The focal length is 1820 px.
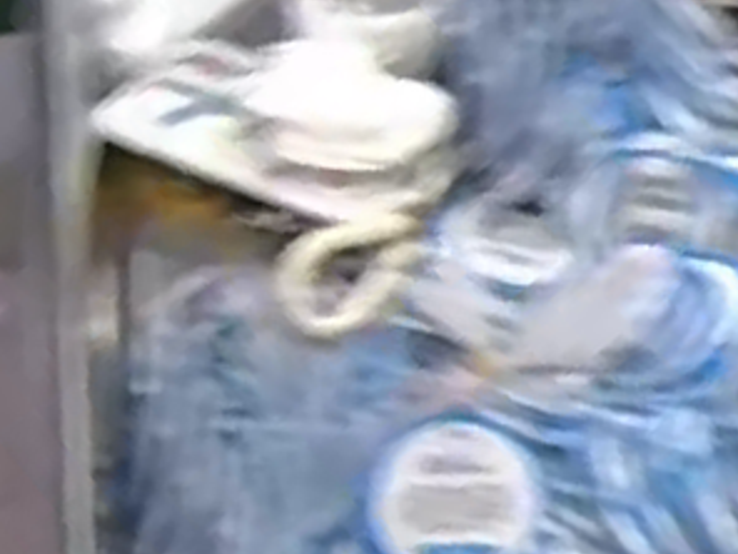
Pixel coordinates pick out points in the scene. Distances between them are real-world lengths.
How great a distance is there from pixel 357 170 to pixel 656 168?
0.096m

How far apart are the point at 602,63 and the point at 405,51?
2.72 inches

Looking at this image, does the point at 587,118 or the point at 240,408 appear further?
the point at 587,118

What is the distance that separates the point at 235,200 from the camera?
60.5 centimetres

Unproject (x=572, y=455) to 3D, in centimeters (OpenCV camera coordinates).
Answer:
(5.8, 5.1, 52.0)

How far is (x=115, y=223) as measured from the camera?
611 millimetres

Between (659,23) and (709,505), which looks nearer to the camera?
(709,505)

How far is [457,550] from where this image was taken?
0.500 metres

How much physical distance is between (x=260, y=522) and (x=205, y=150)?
0.153m

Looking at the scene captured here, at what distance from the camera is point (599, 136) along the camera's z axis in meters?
0.581

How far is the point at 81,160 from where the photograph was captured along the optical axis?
599 millimetres

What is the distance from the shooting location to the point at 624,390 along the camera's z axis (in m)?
0.527

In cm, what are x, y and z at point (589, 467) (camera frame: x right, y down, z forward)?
(6.3, 5.5, 51.9)

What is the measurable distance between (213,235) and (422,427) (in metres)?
0.141

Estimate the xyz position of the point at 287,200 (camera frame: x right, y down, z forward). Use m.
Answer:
(-0.026, -0.025, 0.594)

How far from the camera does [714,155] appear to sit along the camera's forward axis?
1.908ft

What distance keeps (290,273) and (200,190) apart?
8.3 centimetres

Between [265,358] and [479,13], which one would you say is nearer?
[265,358]

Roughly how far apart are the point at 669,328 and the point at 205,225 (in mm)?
162

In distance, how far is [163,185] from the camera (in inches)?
23.86

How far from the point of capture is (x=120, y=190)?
1.990 ft
